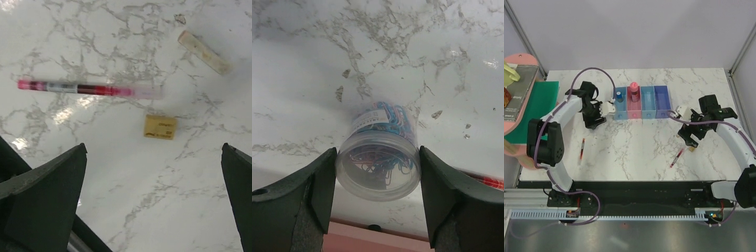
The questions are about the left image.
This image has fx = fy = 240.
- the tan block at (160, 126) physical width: 1.3 in.
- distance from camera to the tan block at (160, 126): 10.0 in.
